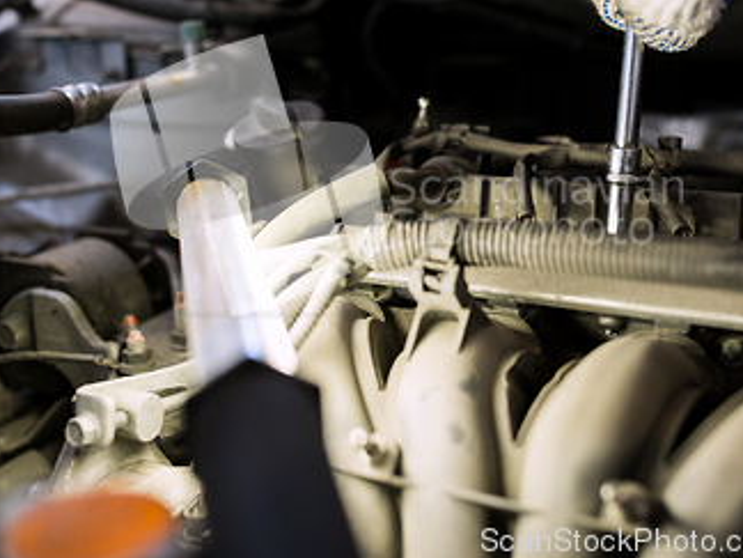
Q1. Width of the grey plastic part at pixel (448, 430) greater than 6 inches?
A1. Nope

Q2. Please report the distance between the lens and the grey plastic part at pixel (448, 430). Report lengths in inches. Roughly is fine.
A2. 26 inches

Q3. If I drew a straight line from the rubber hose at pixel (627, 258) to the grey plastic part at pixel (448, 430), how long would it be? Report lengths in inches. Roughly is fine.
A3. 6 inches

